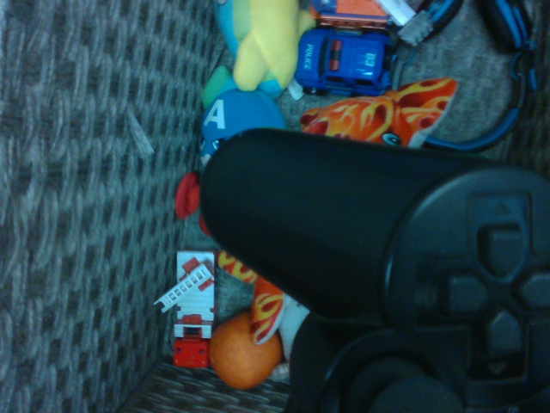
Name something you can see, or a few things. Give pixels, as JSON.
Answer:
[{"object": "gamepad", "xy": [361, 258]}, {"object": "basket wall", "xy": [77, 215]}]

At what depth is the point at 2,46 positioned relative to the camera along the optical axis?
0.446ft
